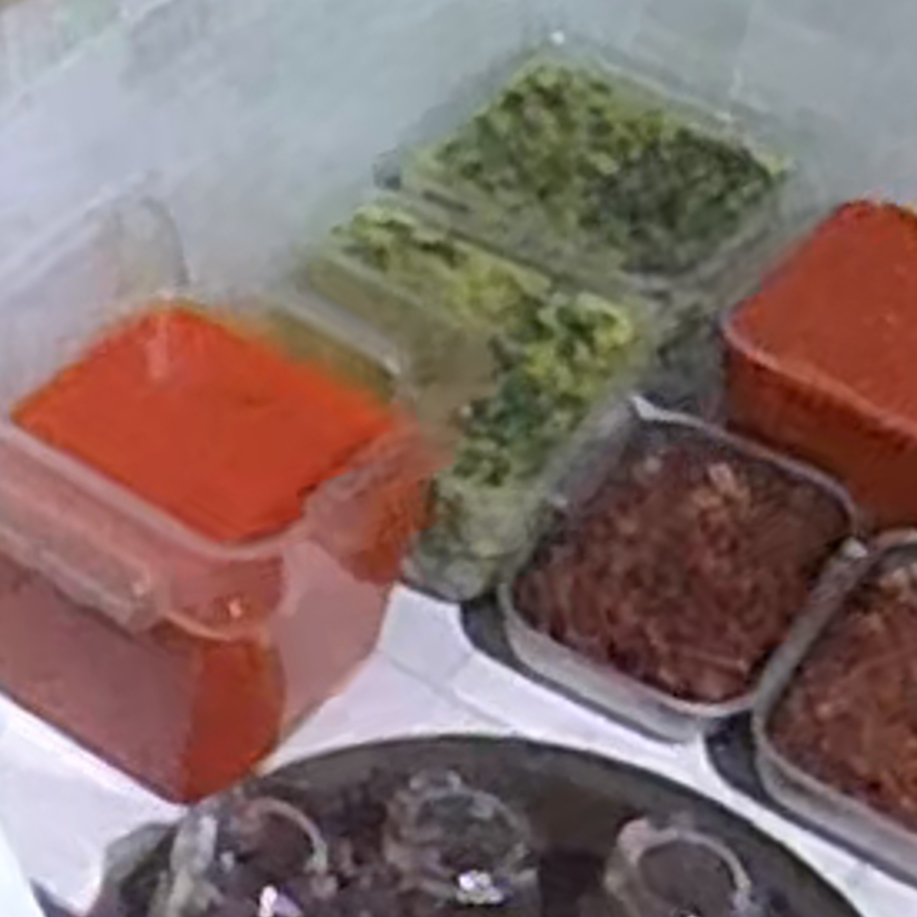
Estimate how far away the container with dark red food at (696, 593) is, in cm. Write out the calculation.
Endpoints: (749, 441), (585, 704)
Actual size ≈ 14.5 cm
Size in the image = √((749 - 585)² + (704 - 441)²) = 310 px
Focal length ≈ 2080 px
Depth = focal length × actual size / size in the image = 2080 × 14.5 / 310 = 97.3 cm
